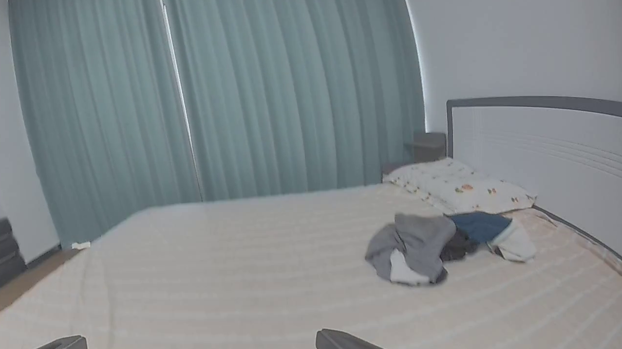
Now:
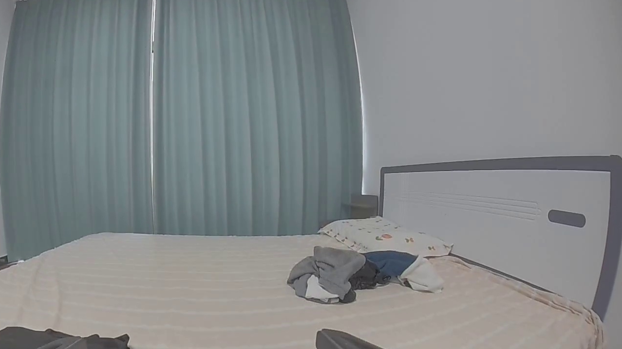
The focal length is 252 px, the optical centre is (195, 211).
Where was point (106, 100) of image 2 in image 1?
[126, 69]
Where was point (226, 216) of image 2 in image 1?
[277, 170]
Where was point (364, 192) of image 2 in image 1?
[428, 129]
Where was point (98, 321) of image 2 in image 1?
[156, 335]
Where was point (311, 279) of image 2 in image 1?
[395, 256]
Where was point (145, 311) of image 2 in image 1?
[206, 316]
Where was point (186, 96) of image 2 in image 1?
[212, 46]
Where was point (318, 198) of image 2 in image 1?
[377, 140]
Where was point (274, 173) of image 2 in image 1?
[325, 118]
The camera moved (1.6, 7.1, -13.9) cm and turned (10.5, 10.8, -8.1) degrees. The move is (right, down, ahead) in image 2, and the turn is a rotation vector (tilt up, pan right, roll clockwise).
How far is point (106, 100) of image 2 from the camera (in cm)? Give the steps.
Match in image 1: (126, 69)
Lens distortion: too large to triangulate
Estimated depth ≈ 196.8 cm
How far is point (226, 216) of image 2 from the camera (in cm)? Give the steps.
Match in image 1: (277, 170)
Lens distortion: small
Without the rotation = (277, 170) rotated by (-10.5, -10.8, 8.1) degrees = (228, 225)
Disparity in y = 225 − 216 = 9 px, too small to triangulate
Estimated depth ≈ 195.5 cm
